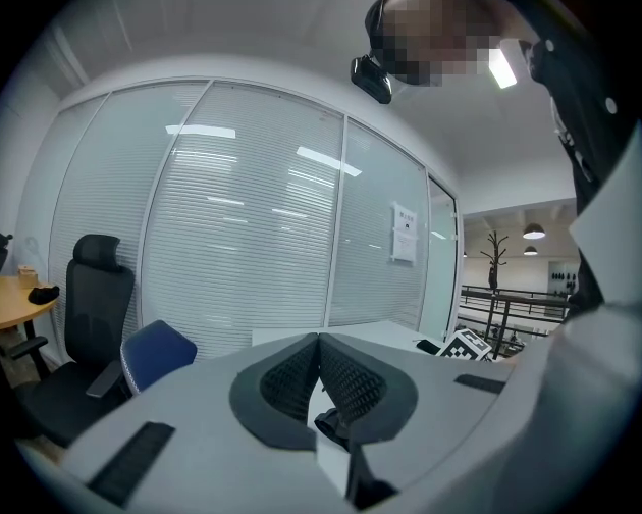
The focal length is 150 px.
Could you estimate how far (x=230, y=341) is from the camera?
26.70 inches

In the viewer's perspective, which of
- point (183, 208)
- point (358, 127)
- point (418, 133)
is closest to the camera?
point (183, 208)

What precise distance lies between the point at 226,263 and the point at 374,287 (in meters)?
0.937

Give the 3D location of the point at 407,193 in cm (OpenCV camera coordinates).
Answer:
(76.9, -57.1, 122.6)

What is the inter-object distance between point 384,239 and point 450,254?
4.373 feet

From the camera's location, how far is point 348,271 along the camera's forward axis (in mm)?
963

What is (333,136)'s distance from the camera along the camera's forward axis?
927 mm

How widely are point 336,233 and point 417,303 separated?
106.0 centimetres

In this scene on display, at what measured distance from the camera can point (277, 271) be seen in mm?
787

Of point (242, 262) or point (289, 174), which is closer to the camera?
point (242, 262)

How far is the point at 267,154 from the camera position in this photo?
75.4 centimetres

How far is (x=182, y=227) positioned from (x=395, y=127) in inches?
76.44

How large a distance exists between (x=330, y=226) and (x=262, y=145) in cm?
62.8

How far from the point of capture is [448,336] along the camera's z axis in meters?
1.640

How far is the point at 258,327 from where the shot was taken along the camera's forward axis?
0.741 meters

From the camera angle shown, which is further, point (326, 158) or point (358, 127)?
point (358, 127)

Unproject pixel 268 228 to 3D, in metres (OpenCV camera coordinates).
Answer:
(-0.271, -0.146, 0.767)

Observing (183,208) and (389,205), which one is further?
(389,205)

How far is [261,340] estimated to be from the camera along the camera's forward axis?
630 mm

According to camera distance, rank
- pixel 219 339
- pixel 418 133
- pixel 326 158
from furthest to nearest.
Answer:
pixel 418 133, pixel 326 158, pixel 219 339

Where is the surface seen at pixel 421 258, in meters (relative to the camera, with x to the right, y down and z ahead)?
(0.937, 0.012, 1.300)

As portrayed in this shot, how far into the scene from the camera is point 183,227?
593mm

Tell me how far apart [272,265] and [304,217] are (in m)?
0.315
